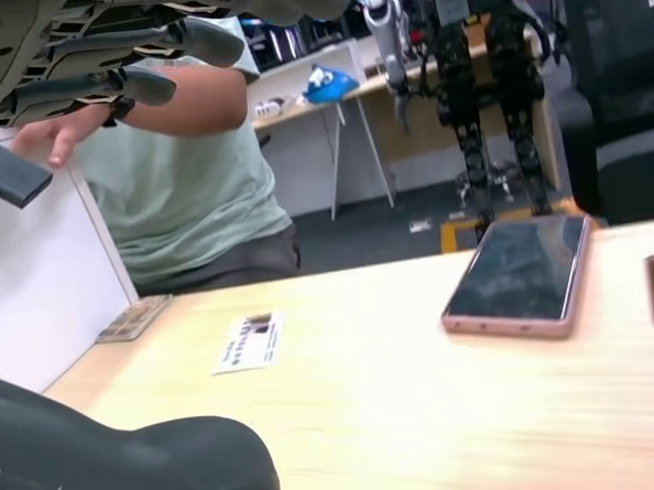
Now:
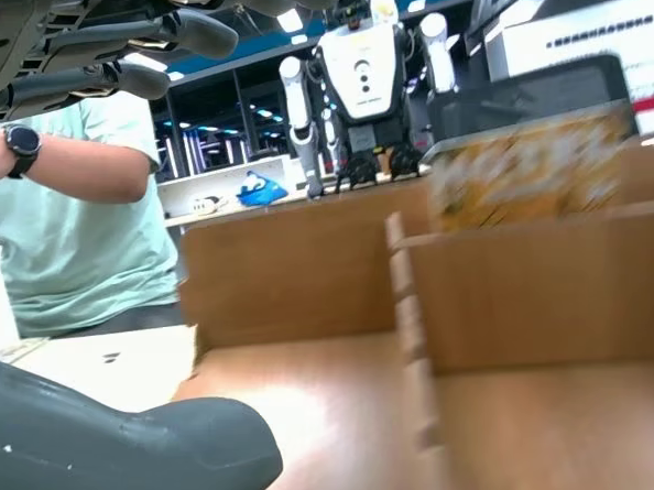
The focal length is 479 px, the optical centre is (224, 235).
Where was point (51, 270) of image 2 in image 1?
[148, 211]
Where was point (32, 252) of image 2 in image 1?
[124, 193]
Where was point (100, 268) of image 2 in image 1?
[200, 203]
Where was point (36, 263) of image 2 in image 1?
[131, 205]
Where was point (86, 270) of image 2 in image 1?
[185, 207]
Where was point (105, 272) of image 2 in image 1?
[205, 207]
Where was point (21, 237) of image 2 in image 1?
[109, 178]
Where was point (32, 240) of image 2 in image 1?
[121, 180]
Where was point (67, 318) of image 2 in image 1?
[173, 260]
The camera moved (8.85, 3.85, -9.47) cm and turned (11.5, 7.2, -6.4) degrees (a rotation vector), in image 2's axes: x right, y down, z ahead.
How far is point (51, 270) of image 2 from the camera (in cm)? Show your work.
In image 1: (148, 211)
Lens distortion: small
Corrected for the turn = (148, 211) rotated by (-11.5, -7.2, 6.4) degrees = (82, 296)
Parallax in x = 82 - 51 = 31 px
Pixels from centre = 82 - 224 = -142 px
Depth = (focal length * move right - pixels from centre * move ahead) / parallax = (479 * 8.85 - (-142) * (-9.47)) / 31 = (4239.15 - 1344.74) / 31 = 2894.41 / 31 = 93.4 cm
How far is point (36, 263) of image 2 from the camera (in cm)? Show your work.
In image 1: (131, 205)
Lens distortion: small
Corrected for the turn = (131, 205) rotated by (-11.5, -7.2, 6.4) degrees = (65, 288)
Parallax in x = 65 - 36 = 29 px
Pixels from centre = 65 - 224 = -159 px
Depth = (focal length * move right - pixels from centre * move ahead) / parallax = (479 * 8.85 - (-159) * (-9.47)) / 29 = (4239.15 - 1505.73) / 29 = 2733.42 / 29 = 94.3 cm
